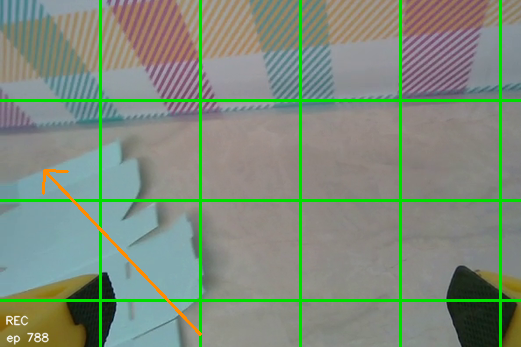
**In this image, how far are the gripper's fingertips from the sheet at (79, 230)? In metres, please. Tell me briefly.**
Distance from the claw tips to the sheet at (79, 230) is estimated at 0.410 metres.

